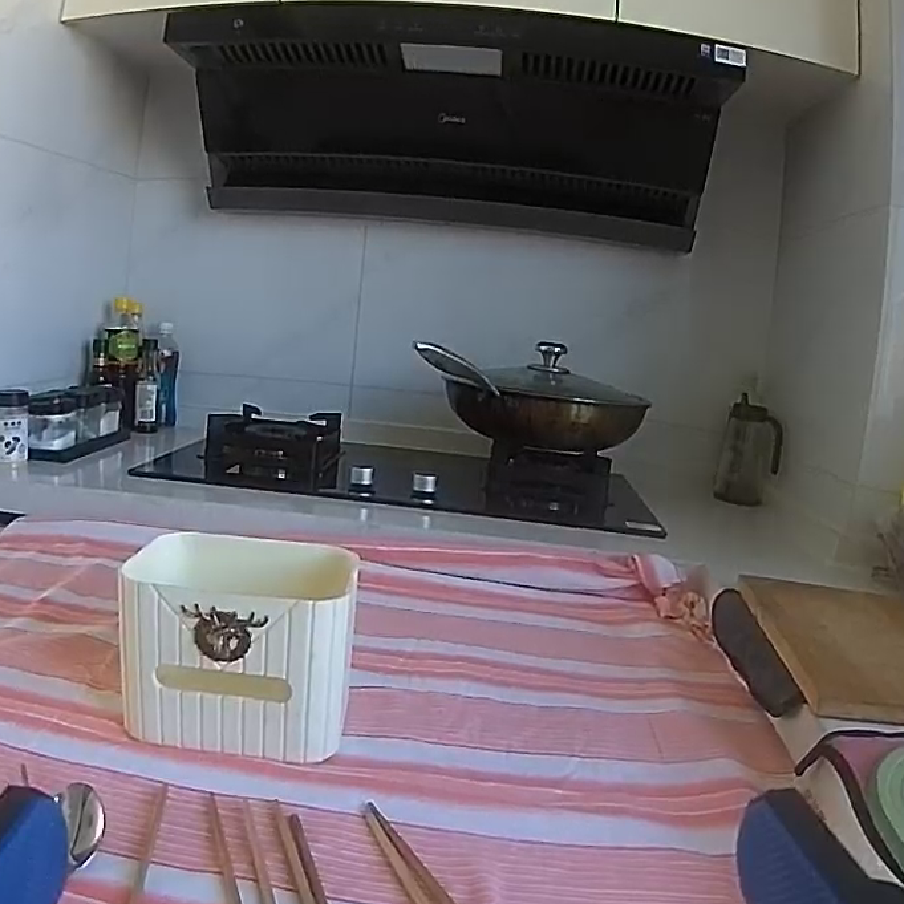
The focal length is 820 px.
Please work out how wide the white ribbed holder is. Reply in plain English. The white ribbed holder is roughly 16.0 cm across.
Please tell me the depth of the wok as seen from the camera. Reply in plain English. The range from the camera to the wok is 111.0 cm.
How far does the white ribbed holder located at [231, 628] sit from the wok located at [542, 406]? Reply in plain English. Taking depth into account, the wok located at [542, 406] and the white ribbed holder located at [231, 628] are 70.0 cm apart.
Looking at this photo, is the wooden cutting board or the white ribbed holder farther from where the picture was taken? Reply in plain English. Seen from the camera, of the wooden cutting board and the white ribbed holder the further one is the wooden cutting board.
